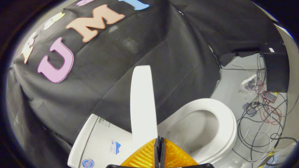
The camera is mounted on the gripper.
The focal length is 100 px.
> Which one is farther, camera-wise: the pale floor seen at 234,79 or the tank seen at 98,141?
pale floor
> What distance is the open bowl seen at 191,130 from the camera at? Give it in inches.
17.1
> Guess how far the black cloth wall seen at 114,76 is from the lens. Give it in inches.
25.9
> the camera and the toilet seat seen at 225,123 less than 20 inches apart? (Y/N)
Y
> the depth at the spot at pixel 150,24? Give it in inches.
28.5
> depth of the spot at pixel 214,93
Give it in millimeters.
835
